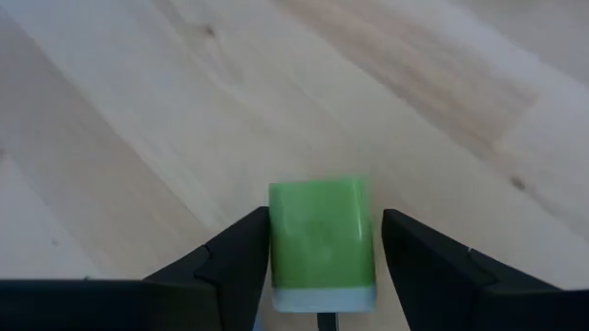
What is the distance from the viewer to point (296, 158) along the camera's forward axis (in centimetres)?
12.9

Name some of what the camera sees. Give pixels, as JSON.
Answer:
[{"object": "green block", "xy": [322, 235]}]

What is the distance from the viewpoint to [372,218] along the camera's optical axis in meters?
0.120

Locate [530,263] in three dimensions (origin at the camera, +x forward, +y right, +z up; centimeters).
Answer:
(10.9, 8.4, -3.5)

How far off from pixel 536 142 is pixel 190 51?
0.496ft

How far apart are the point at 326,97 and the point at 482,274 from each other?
0.090m

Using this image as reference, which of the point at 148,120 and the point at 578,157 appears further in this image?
the point at 148,120

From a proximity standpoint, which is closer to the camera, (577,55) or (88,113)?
(577,55)

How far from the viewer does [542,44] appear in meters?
0.121

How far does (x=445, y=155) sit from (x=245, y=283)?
0.090 m

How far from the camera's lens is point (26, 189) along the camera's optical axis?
5.82 inches

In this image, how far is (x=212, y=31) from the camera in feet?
0.479

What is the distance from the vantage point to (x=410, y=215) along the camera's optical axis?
118 millimetres

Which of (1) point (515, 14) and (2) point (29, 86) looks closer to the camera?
(1) point (515, 14)

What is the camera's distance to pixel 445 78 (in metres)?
0.125

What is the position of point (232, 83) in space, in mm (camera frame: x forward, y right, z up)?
(140, -28, 37)

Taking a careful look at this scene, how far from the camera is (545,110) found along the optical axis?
0.117 meters

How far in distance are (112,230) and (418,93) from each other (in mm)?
145
